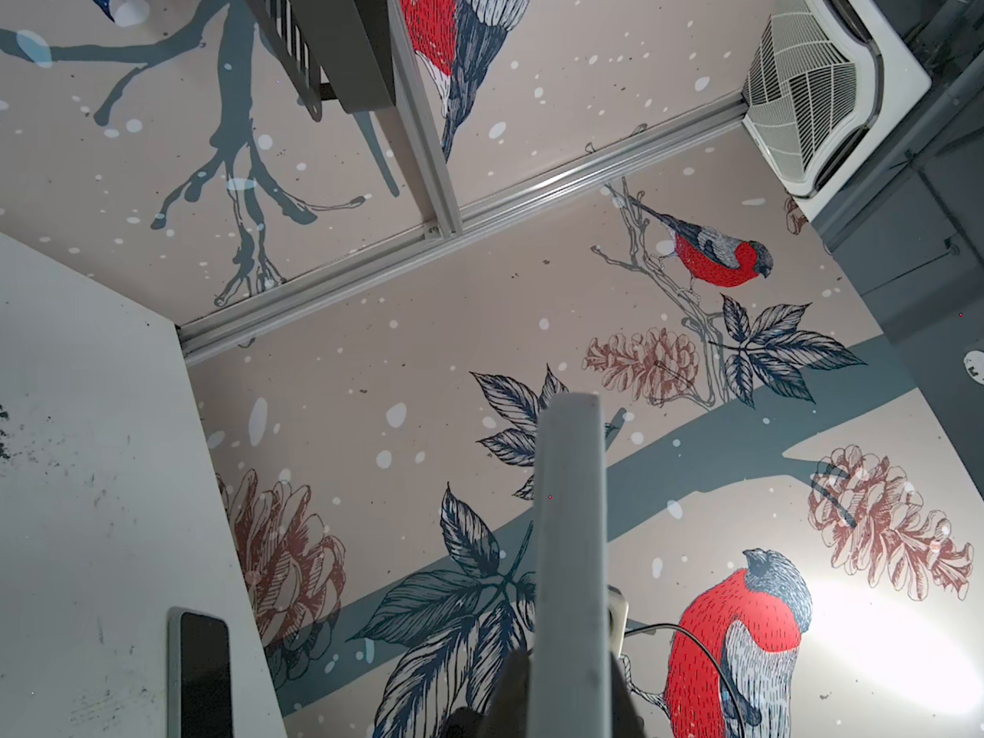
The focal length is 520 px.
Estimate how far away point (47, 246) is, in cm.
55.1
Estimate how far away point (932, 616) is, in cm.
68.6
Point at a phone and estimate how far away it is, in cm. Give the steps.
Location: (199, 668)
Edges: (168, 702), (231, 701)
Span in pixels = sqrt((231 - 168)^2 + (702 - 701)^2) = 63 px
Actual span: about 6.3 cm
Distance = focal length * actual span / span in pixels = 520 * 6.3 / 63 = 52.0 cm
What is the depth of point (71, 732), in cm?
37.5
